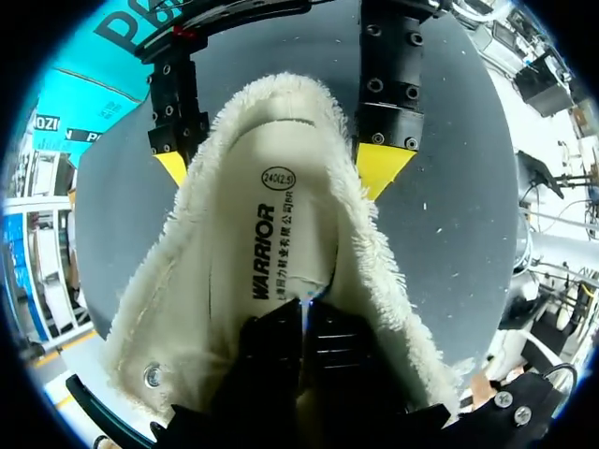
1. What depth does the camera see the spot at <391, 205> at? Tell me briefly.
The estimated depth of the spot at <391, 205> from the camera is 108 mm.
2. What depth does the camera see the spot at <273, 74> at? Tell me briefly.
The estimated depth of the spot at <273, 74> from the camera is 108 mm.
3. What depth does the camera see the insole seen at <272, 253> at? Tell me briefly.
The estimated depth of the insole seen at <272, 253> from the camera is 100 mm.
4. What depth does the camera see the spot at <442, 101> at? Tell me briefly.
The estimated depth of the spot at <442, 101> from the camera is 98 mm.
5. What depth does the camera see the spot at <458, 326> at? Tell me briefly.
The estimated depth of the spot at <458, 326> from the camera is 108 mm.
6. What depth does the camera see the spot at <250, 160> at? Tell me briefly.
The estimated depth of the spot at <250, 160> from the camera is 91 mm.
